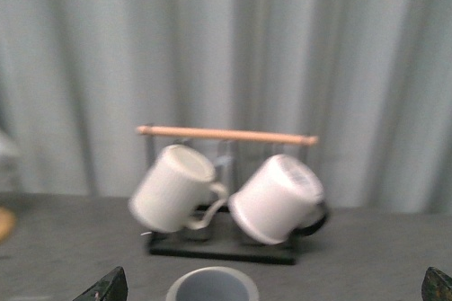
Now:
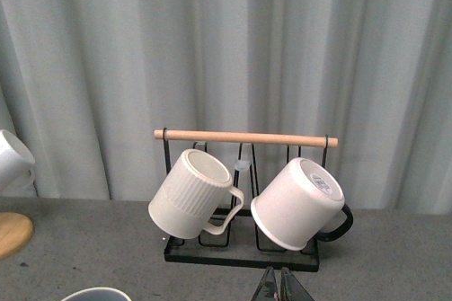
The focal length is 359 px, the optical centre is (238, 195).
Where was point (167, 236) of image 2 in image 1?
[150, 231]
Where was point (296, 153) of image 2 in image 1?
[276, 150]
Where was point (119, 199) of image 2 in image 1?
[102, 194]
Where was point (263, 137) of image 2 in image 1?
[245, 134]
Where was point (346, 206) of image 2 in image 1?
[325, 202]
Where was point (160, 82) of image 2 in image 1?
[144, 79]
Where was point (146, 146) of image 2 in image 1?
[129, 142]
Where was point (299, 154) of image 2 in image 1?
[279, 152]
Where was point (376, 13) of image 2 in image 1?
[353, 18]
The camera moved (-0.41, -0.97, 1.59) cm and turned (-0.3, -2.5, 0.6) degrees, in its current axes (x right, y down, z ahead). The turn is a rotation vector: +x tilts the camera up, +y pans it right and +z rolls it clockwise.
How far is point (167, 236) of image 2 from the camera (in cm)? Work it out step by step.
Match in image 1: (150, 231)
Lens distortion: small
With the camera's turn undone = (150, 231) rotated by (0.3, 2.5, -0.6) degrees = (167, 230)
Shift in y = 230 - 236 = -6 px, too small to triangulate
Depth by eye ≈ 58.2 cm
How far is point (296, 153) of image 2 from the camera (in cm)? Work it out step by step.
Match in image 1: (276, 150)
Lens distortion: small
With the camera's turn undone = (276, 150) rotated by (0.3, 2.5, -0.6) degrees = (291, 147)
Shift in y = 147 - 153 = -6 px, too small to triangulate
Depth by eye ≈ 52.9 cm
